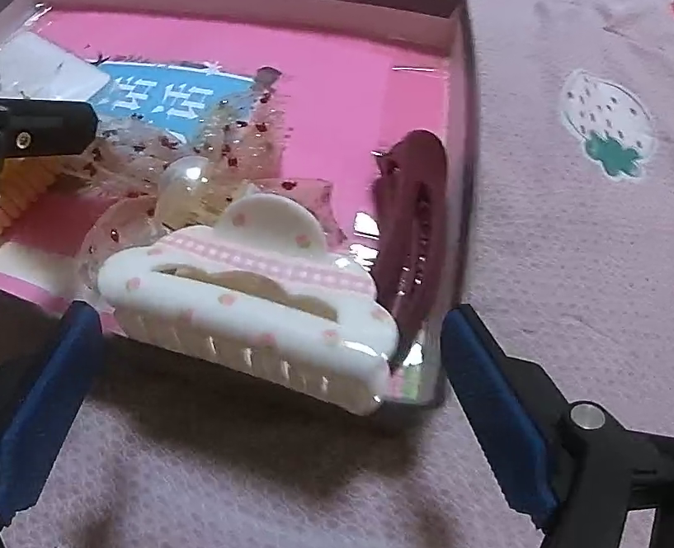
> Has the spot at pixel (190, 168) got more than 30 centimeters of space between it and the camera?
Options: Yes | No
No
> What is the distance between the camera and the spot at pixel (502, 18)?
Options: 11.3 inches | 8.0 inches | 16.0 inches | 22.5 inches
11.3 inches
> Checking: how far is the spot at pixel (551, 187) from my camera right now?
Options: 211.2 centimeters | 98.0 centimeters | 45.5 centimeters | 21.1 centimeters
21.1 centimeters
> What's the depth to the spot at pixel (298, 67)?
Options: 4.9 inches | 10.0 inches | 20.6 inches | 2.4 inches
10.0 inches
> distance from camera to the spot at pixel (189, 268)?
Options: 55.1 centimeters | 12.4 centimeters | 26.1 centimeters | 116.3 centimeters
12.4 centimeters
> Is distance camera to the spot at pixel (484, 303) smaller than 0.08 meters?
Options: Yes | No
No
